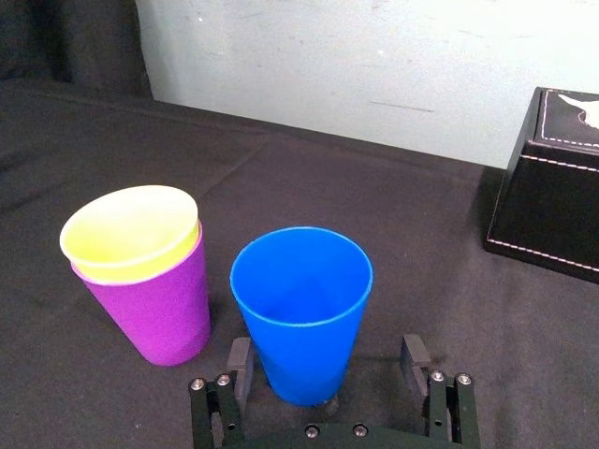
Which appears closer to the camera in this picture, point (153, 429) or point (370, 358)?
point (153, 429)

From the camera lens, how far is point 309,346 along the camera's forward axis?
153 millimetres

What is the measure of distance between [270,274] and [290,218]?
0.143 m

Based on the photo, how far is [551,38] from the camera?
1.703 ft

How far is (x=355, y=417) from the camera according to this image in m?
0.196

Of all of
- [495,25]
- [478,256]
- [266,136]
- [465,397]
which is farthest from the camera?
[495,25]

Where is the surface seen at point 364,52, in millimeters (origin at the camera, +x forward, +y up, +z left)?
(653, 317, -109)

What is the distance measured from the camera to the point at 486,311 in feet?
0.818

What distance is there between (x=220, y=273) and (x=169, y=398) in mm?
100

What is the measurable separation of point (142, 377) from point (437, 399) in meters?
0.165

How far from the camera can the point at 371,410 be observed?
19.9cm

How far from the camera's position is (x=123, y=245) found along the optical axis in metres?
0.206

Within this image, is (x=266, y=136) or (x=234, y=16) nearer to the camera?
(x=266, y=136)

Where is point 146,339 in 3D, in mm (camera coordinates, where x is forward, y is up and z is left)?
(197, -58, 84)

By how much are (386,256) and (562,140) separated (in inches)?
5.56

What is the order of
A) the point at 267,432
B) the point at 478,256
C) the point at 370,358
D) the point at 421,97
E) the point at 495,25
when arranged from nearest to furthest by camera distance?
the point at 267,432 < the point at 370,358 < the point at 478,256 < the point at 495,25 < the point at 421,97

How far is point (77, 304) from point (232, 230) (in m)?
0.129

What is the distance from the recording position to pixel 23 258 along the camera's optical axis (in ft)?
0.978

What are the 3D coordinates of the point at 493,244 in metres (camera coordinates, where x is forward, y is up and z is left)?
(0.289, -0.011, -0.150)

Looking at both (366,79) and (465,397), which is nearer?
(465,397)

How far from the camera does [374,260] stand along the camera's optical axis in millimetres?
291

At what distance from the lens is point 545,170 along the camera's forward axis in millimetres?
241
